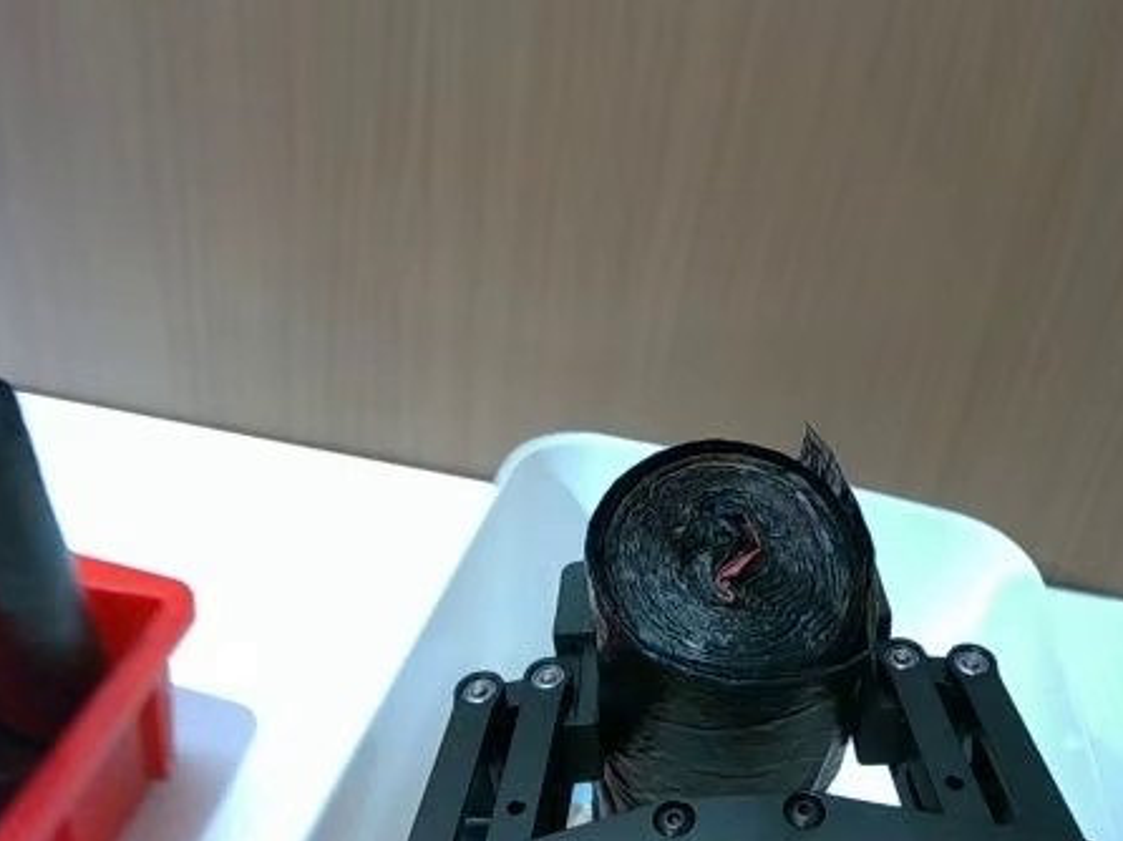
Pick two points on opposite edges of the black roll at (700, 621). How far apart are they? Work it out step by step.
True size ≈ 3.9 cm
Edges: (597, 631), (886, 604)
Size in the image = √((886 − 597)² + (631 − 604)²) = 290 px
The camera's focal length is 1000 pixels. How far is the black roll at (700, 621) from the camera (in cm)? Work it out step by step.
Depth = focal length × true size / size in the image = 1000 × 3.9 / 290 = 13.4 cm
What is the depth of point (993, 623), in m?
0.363
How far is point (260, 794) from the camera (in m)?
0.349
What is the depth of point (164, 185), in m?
0.471
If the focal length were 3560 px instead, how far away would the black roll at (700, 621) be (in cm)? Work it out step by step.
Depth = focal length × true size / size in the image = 3560 × 3.9 / 290 = 47.9 cm
